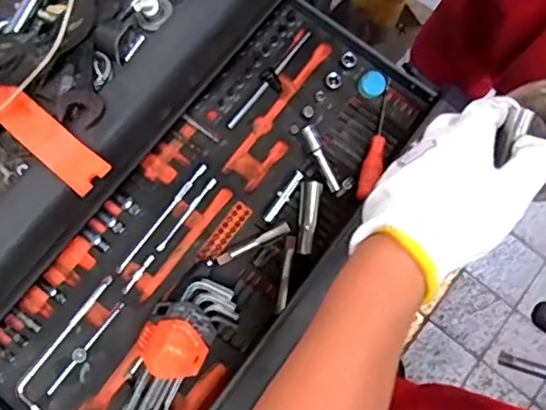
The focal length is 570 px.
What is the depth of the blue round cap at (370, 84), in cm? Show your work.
Edge pixels: (372, 70), (372, 99)
Physical size ≈ 3.3 cm
Apparent size = 99 − 70 = 29 px
Depth = focal length × physical size ÷ apparent size = 570 × 3.3 ÷ 29 = 64.9 cm
